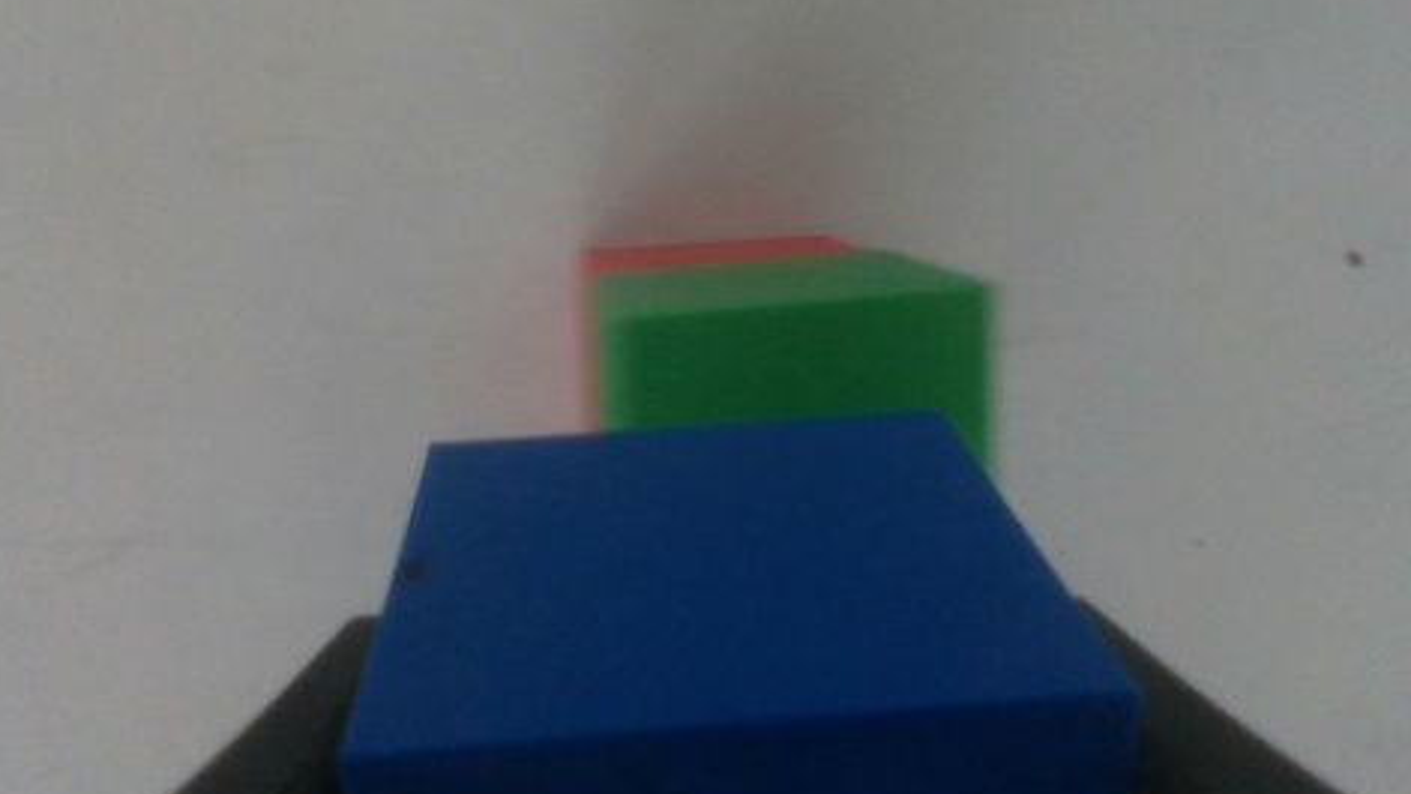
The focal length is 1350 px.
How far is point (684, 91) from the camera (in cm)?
25.4
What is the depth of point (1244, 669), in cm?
28.9
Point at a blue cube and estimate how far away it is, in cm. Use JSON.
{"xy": [750, 690], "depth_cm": 10.1}
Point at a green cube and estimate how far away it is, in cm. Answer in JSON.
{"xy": [819, 337], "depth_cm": 17.7}
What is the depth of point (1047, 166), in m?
0.266
